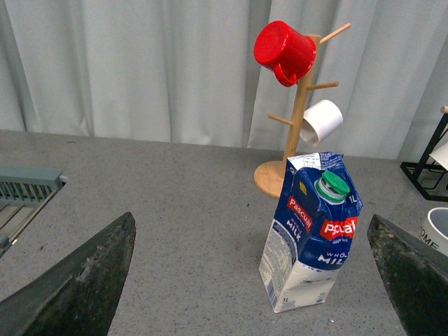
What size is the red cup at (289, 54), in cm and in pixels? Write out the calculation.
Actual span ≈ 9.2 cm
Edges: (262, 29), (307, 71)
Span in the image = √((307 − 262)² + (71 − 29)²) = 62 px
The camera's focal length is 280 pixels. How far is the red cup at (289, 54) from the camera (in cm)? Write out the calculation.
Depth = focal length × actual span ÷ span in the image = 280 × 9.2 ÷ 62 = 41.5 cm
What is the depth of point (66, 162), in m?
0.619
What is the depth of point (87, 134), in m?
0.726
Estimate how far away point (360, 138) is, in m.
0.695
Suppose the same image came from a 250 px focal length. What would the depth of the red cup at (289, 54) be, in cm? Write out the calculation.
Depth = focal length × actual span ÷ span in the image = 250 × 9.2 ÷ 62 = 37.1 cm
